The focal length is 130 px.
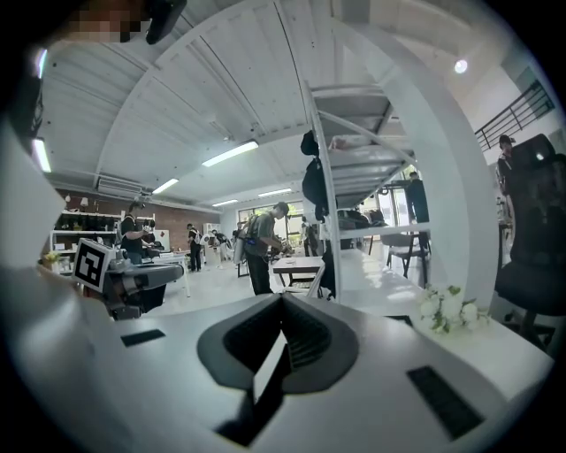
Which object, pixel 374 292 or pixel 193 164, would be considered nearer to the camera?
pixel 374 292

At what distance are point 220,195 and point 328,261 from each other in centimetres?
489.1

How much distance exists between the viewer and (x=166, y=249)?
334.9 cm

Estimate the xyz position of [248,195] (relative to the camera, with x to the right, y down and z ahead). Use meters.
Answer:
(-1.250, -1.097, 4.429)

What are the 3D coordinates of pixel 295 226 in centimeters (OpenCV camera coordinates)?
(34.0, -2.8, 427.0)

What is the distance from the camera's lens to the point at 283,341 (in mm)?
303

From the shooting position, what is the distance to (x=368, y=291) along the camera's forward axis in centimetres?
74.1

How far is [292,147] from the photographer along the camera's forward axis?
270.3 centimetres

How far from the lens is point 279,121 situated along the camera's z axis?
1.954 m

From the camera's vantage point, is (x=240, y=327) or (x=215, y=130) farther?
(x=215, y=130)

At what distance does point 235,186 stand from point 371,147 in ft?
14.159

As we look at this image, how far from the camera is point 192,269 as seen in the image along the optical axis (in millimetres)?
3774

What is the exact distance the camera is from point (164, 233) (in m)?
3.441

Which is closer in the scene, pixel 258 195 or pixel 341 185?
pixel 341 185

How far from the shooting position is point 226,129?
75.18 inches

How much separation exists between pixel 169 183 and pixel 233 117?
2316mm

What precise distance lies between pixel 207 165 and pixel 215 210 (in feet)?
9.651

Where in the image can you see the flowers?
(447, 310)
